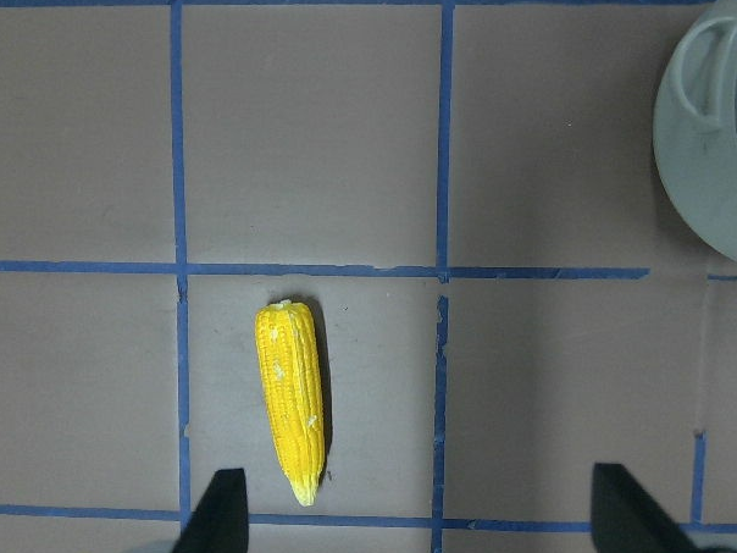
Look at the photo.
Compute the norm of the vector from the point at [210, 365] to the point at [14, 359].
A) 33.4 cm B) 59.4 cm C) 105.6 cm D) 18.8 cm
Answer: D
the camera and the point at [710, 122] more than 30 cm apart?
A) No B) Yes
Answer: B
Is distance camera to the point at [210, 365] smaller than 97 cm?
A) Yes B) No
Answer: A
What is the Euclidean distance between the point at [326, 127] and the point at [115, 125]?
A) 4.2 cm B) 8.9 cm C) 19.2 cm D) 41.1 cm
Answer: C
